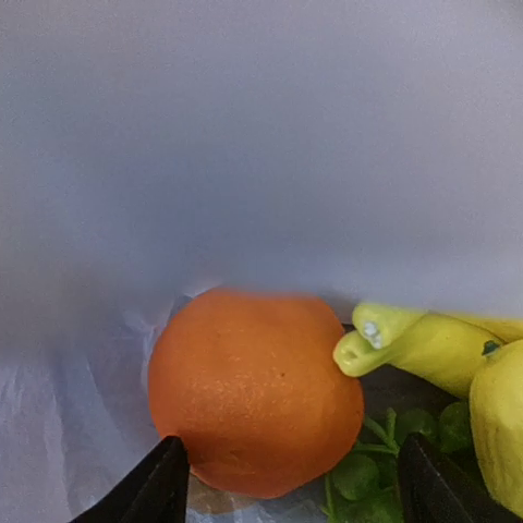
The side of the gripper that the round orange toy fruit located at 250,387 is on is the left.
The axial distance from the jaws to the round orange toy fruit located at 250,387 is 0.9cm.
